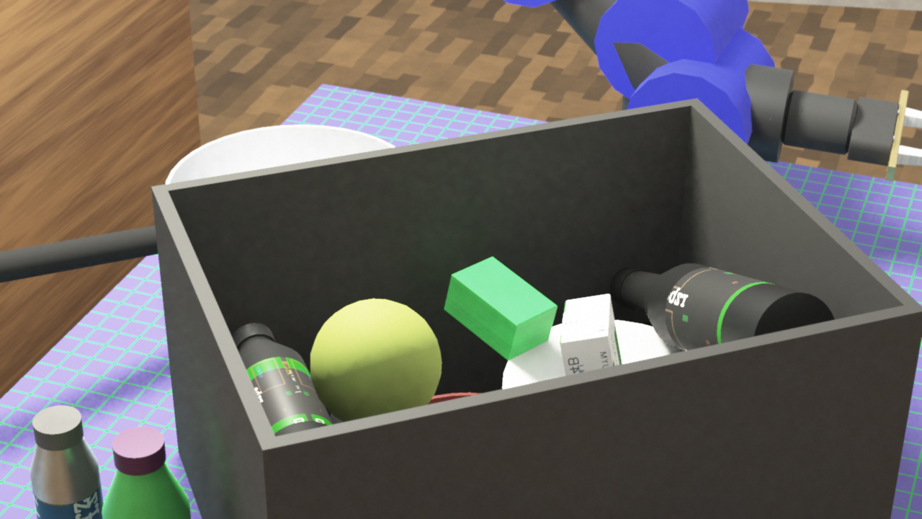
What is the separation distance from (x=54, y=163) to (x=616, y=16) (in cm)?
55.9

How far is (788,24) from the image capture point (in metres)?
3.99

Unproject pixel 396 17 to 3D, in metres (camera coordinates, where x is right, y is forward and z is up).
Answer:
(-0.151, 4.009, 0.565)

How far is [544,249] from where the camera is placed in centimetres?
125.7

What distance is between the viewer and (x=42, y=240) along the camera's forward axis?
1.61m

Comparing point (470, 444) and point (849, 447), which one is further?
point (849, 447)

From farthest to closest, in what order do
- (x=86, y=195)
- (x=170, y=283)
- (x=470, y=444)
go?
(x=86, y=195) > (x=170, y=283) > (x=470, y=444)

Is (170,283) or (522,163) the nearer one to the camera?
(170,283)

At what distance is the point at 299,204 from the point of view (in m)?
1.17

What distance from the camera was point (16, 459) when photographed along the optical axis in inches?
48.74

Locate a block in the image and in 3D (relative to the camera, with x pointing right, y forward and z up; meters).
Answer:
(500, 308), at (0.026, 1.146, -0.032)

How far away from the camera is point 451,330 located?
49.79 inches

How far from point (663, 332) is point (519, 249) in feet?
0.46

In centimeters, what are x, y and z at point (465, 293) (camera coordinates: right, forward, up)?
(0.3, 116.2, -2.3)

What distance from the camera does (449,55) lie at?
3.83 meters

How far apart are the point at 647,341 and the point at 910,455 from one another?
21.9 cm

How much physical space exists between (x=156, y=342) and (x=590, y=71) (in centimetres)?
249.9

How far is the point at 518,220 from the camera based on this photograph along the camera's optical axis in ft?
4.06
